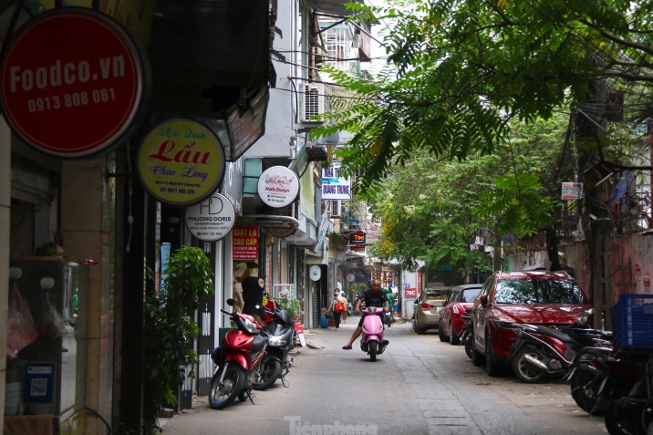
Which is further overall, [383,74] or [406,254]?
[406,254]

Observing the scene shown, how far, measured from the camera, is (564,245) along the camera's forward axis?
90.7ft

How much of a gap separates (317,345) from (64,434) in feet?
62.5

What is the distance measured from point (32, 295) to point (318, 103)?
708 inches

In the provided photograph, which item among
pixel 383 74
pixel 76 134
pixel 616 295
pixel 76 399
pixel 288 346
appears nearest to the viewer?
pixel 76 134

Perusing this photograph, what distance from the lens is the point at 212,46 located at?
303 inches

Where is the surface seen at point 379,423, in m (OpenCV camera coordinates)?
(0.63, 2.44, 9.99)

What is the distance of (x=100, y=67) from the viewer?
15.8 feet

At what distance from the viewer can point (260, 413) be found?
10.9 meters

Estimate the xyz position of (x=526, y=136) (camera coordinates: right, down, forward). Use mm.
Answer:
(5658, -2294, 23800)

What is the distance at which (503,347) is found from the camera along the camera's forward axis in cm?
1492

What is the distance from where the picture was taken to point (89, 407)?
7.57m

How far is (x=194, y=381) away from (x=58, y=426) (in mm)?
6750

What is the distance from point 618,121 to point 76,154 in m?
10.4

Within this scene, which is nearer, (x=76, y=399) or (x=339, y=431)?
(x=76, y=399)

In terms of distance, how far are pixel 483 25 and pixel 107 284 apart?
498 cm

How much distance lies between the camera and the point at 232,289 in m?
16.3

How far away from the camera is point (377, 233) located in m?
61.7

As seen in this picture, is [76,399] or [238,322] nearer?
[76,399]

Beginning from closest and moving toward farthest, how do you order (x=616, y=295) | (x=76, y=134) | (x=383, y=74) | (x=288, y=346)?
(x=76, y=134) < (x=383, y=74) < (x=288, y=346) < (x=616, y=295)

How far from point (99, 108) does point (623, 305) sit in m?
5.84

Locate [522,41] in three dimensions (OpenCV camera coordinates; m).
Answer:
(2.00, -1.80, 8.59)

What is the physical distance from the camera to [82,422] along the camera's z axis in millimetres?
7412
